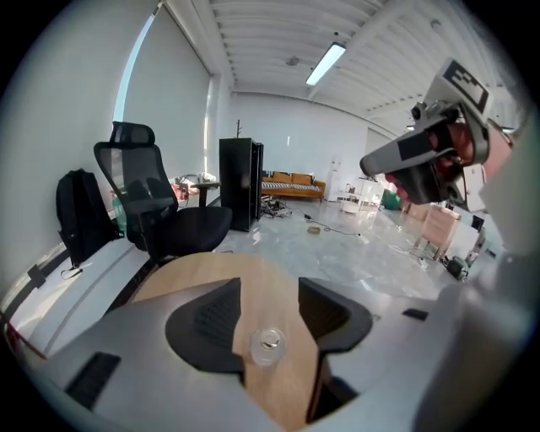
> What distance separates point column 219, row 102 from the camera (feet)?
6.5
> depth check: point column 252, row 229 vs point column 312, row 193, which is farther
point column 312, row 193
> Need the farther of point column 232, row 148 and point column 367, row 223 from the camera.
point column 367, row 223
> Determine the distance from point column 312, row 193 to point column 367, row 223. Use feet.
5.0
